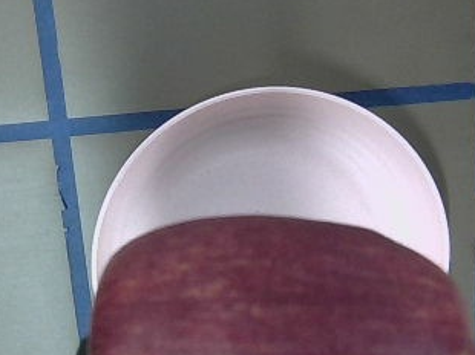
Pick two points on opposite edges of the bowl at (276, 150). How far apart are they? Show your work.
Actual span ≈ 17.0 cm
Opposite edges: (108, 192), (429, 174)
Apparent span = √((429 - 108)² + (192 - 174)²) = 322 px
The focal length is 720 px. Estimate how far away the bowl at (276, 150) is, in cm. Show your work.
Distance from the camera = focal length × actual span / apparent span = 720 × 17.0 / 322 = 38.0 cm
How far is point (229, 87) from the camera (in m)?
0.393
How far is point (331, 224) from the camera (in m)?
0.148
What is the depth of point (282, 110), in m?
0.381
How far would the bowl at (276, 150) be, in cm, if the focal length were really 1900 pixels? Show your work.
Distance from the camera = focal length × actual span / apparent span = 1900 × 17.0 / 322 = 100.3 cm
